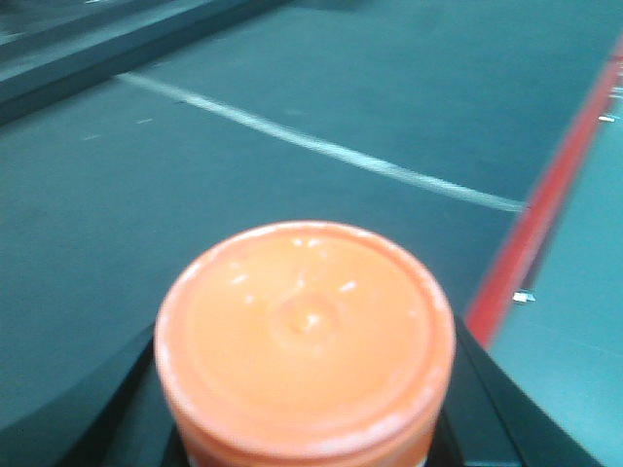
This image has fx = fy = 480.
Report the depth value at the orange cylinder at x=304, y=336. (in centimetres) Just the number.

8.7

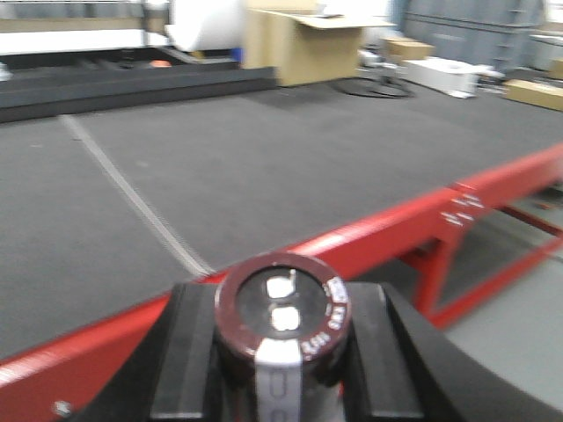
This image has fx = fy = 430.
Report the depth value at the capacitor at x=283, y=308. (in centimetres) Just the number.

9.1

